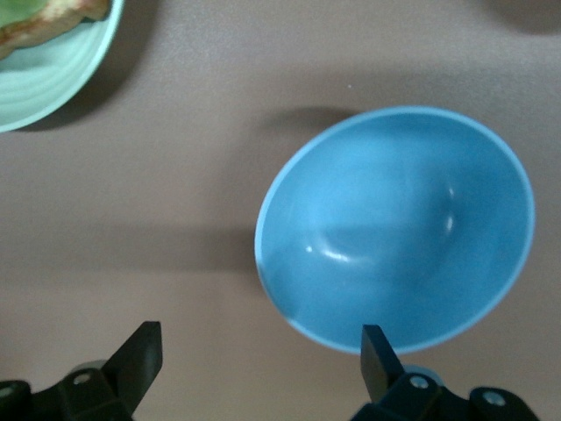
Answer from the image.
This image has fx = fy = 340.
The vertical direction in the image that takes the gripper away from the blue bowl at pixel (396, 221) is down.
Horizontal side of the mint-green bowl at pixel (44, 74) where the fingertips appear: right
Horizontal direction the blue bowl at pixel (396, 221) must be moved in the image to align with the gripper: left.
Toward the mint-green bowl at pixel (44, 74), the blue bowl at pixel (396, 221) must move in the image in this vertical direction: up.
